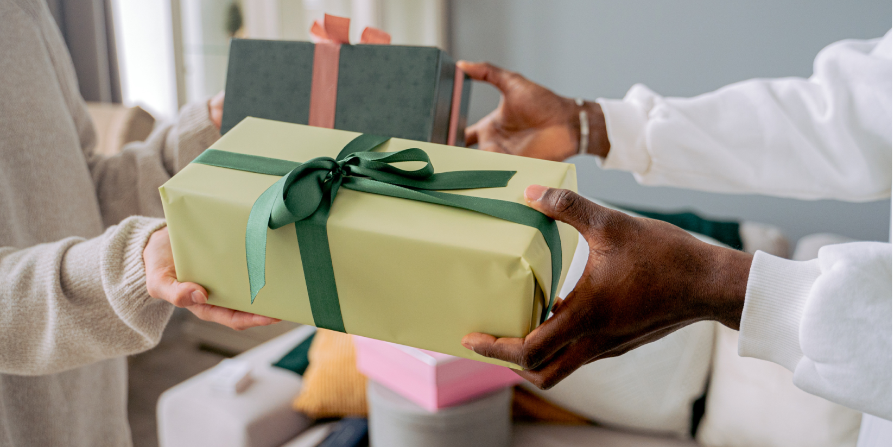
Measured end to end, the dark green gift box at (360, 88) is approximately 23.0 centimeters.
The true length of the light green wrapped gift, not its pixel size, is 30.7 centimeters.
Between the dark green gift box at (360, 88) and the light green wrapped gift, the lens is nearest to the light green wrapped gift.
